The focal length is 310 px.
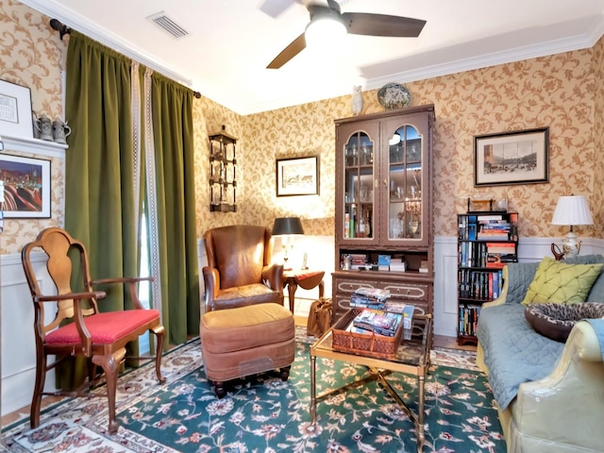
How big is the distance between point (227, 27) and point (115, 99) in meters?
1.03

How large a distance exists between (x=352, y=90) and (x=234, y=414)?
317cm

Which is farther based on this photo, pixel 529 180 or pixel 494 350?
pixel 529 180

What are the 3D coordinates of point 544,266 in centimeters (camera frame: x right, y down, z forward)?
(170, 28, 220)

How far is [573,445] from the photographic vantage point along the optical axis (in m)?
1.20

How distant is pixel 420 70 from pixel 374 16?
60.5 inches

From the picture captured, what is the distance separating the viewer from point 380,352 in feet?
5.32

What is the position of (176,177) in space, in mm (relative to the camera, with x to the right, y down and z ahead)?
(-1203, -464, 2984)

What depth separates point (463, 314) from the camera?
2.81 m

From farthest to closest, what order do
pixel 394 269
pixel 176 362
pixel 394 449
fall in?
pixel 394 269
pixel 176 362
pixel 394 449

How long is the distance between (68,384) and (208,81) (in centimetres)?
297

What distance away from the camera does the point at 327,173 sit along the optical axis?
12.0 ft

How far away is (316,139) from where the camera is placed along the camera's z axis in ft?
12.1

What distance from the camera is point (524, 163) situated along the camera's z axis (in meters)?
2.82

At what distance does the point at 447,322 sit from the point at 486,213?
1132mm

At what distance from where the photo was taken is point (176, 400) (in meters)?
2.01

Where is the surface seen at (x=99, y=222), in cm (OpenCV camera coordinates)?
(-154, -3, 238)

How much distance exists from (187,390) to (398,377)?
1480 millimetres

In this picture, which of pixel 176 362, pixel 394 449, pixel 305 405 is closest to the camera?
pixel 394 449

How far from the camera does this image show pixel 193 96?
3.27 metres

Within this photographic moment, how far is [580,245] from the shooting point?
259 cm

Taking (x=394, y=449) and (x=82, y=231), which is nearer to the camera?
(x=394, y=449)

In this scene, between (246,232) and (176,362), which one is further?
(246,232)
